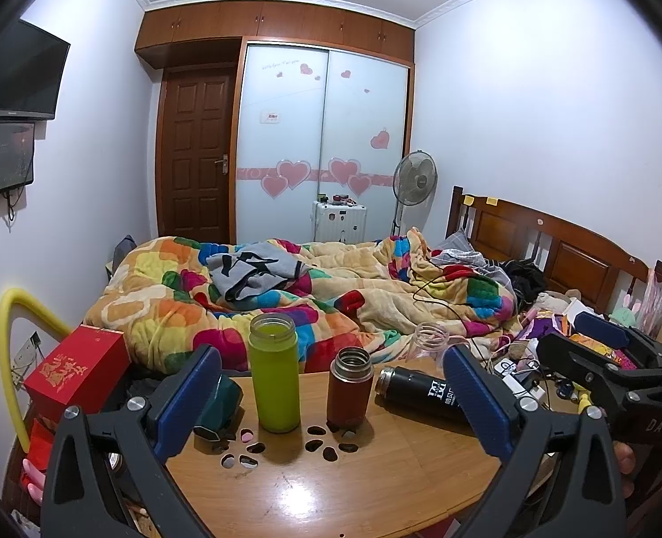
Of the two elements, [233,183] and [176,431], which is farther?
[233,183]

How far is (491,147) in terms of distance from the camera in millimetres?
1345

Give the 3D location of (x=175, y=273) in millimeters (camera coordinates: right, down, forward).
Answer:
(-608, 16, 939)

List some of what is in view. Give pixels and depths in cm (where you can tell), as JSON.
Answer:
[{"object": "colourful blanket", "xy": [289, 293], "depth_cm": 85.3}, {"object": "green cup", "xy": [274, 373], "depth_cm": 30.2}, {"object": "round wooden table", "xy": [333, 492], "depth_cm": 25.6}, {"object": "red box", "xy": [80, 368]}, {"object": "yellow tube", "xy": [3, 337]}, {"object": "black cup", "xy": [421, 393], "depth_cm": 37.5}]

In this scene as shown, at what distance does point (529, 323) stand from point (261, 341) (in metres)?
1.054

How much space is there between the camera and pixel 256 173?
2.080 m

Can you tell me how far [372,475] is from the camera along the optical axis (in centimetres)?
28.2

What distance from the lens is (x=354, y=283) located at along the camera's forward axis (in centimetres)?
96.9

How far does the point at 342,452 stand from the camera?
12.58 inches

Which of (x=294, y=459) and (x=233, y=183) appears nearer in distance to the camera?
(x=294, y=459)

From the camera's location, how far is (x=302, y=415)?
0.384m

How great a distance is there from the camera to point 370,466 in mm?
296

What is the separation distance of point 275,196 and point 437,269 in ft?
5.324

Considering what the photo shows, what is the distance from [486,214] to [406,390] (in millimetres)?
1440

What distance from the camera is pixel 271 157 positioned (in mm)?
2060

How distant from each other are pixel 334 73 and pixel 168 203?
2.065m

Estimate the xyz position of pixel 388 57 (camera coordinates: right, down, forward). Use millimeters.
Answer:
(519, -1935, 1883)

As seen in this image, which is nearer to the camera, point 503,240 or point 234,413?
point 234,413
